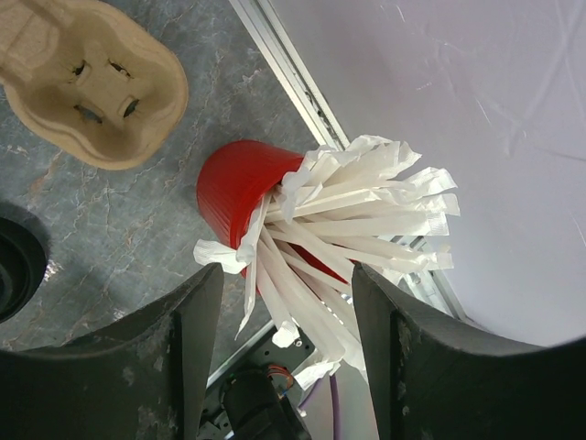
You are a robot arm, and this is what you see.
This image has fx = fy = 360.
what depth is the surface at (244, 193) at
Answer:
23.8 cm
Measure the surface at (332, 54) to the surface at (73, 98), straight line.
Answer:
23.8 cm
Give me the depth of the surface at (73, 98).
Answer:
28.1 cm
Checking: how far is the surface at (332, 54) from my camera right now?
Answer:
35.8 cm
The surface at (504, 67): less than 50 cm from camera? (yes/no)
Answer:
yes
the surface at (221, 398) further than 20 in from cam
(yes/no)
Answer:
no
